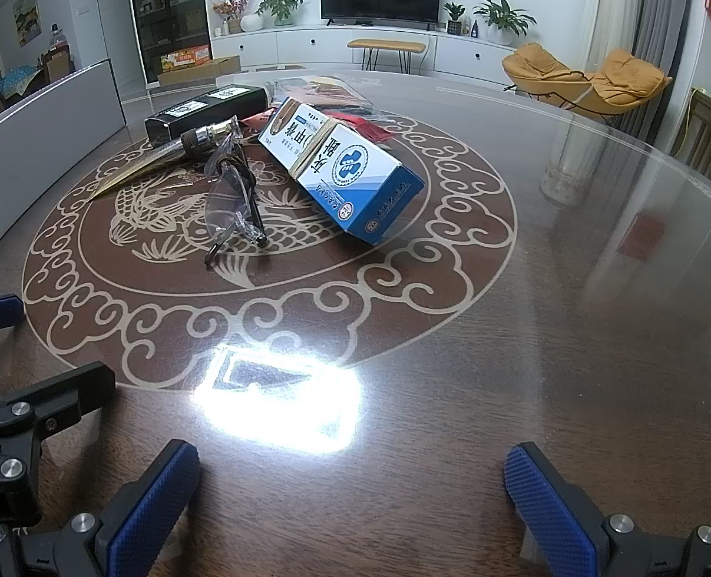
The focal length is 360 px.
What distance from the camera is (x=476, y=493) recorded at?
105 millimetres

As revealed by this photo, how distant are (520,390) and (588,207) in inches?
7.81

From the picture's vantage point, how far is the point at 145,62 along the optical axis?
2.841 metres

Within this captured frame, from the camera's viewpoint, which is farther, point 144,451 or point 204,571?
point 144,451

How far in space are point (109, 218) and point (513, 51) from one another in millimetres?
3311

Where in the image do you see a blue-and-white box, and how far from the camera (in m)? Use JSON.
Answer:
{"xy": [341, 169], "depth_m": 0.186}

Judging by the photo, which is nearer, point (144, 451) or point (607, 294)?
point (144, 451)

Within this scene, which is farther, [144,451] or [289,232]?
[289,232]

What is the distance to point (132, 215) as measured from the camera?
0.222m

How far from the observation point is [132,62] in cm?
287.0

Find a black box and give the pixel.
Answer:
(206, 104)

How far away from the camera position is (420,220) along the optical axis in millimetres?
212

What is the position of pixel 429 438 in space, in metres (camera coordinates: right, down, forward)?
(0.026, 0.053, 0.120)

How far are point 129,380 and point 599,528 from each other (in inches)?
6.83

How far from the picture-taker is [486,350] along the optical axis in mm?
148

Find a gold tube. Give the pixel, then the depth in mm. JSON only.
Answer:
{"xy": [156, 163], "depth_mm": 256}

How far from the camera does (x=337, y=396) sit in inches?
5.17

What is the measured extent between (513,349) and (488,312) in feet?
0.074

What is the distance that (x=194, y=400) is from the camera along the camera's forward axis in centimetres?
12.8

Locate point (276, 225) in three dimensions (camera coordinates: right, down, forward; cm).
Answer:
(-4.5, -3.7, 20.6)
